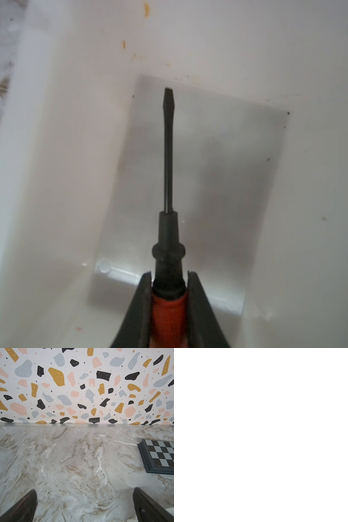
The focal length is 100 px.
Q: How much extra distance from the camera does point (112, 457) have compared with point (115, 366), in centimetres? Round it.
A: About 6 cm further away.
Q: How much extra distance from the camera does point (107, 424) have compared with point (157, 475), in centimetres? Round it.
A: About 14 cm further away.
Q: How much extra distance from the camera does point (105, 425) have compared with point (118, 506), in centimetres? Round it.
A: About 20 cm further away.
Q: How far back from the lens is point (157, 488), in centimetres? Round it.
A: I'd estimate 34 cm.
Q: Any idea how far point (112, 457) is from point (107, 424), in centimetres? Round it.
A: Roughly 18 cm.
